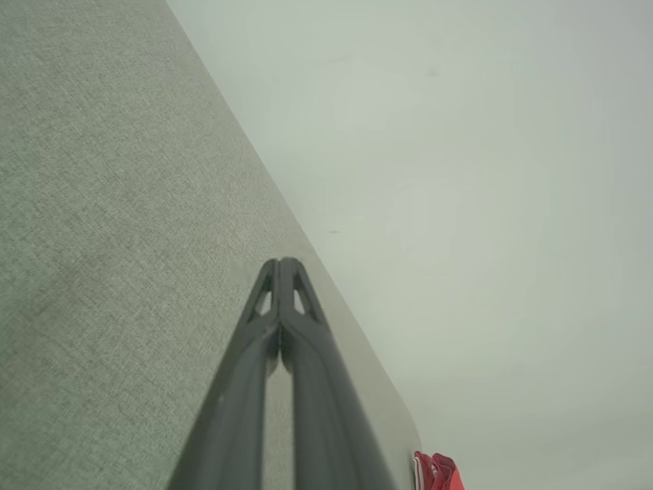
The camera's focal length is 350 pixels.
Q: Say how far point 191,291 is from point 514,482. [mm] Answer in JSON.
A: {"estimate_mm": 1327}
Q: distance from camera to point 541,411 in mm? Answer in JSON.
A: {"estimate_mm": 948}
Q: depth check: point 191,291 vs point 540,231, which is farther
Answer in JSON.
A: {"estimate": "point 540,231"}
